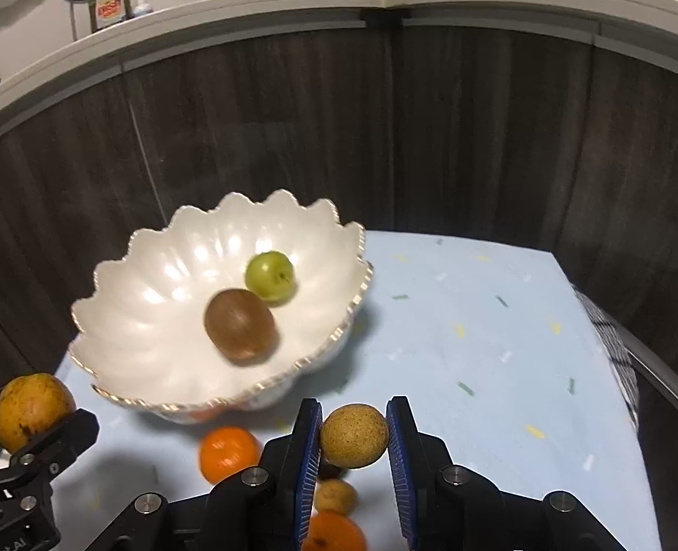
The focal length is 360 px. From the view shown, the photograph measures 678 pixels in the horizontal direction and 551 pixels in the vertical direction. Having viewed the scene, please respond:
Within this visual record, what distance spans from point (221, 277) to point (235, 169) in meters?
0.246

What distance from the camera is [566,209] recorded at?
0.373 metres

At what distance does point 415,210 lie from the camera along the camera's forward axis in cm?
68.2

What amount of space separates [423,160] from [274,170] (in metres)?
0.260

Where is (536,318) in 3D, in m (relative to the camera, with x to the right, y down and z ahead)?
(0.189, 0.037, 0.303)

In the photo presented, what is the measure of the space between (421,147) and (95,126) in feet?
1.749

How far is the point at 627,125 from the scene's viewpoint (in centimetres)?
25.5

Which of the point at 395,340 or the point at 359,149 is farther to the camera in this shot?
the point at 359,149

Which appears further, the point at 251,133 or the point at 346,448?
the point at 251,133

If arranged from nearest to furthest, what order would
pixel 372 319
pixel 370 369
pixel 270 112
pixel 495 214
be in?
pixel 370 369, pixel 372 319, pixel 495 214, pixel 270 112

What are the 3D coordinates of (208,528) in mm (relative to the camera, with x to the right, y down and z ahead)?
(-25, 46, 51)

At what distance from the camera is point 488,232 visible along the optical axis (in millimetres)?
521

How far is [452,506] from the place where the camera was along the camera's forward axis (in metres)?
0.061

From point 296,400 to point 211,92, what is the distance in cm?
45.8

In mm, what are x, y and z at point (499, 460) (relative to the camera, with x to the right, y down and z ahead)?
(110, 125, 204)

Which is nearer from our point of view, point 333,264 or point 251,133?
point 333,264

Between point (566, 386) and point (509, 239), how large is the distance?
290 mm

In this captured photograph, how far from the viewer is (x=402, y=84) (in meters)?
0.569

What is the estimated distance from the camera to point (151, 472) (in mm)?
216

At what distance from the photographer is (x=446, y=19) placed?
1.348 feet

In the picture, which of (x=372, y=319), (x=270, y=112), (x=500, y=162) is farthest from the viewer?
(x=270, y=112)

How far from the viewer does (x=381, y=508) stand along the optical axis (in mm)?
191

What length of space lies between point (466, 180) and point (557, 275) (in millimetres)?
238
